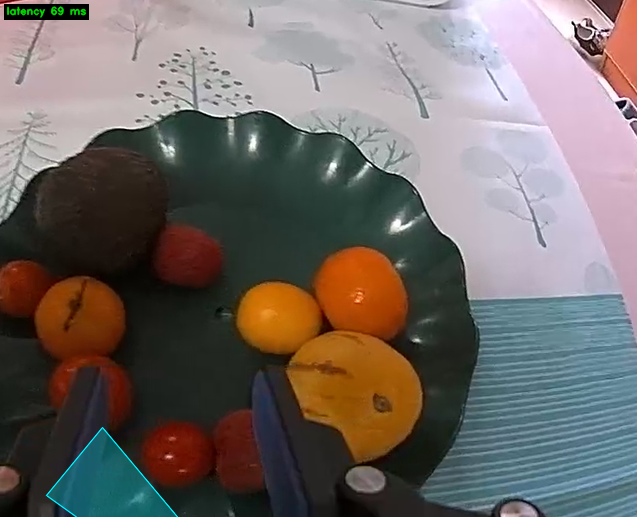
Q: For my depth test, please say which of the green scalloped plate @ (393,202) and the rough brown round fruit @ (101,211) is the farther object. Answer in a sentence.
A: Checking the green scalloped plate @ (393,202) against the rough brown round fruit @ (101,211), the farther from the camera turns out to be the green scalloped plate.
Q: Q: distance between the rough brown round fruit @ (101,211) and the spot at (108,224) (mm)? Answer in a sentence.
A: The direct distance between the rough brown round fruit @ (101,211) and the spot at (108,224) works out to 7 mm.
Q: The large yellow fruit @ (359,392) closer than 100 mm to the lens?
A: No.
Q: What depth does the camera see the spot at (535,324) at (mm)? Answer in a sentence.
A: The spot at (535,324) sits 278 mm from the camera.
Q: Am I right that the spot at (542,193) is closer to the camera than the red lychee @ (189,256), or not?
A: No.
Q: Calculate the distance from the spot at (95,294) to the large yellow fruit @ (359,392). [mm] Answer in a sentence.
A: From the spot at (95,294) to the large yellow fruit @ (359,392) it is 115 mm.
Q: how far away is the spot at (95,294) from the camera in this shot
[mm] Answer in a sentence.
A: The range from the camera to the spot at (95,294) is 206 mm.
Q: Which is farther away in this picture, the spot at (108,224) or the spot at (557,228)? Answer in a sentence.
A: Comparing the spot at (108,224) with the spot at (557,228), the object at greater depth is the spot at (557,228).
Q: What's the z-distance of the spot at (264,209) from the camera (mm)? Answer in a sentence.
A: The spot at (264,209) lies at roughly 280 mm from the camera.
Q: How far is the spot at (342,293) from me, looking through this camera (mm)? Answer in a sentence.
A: The range from the camera to the spot at (342,293) is 222 mm.
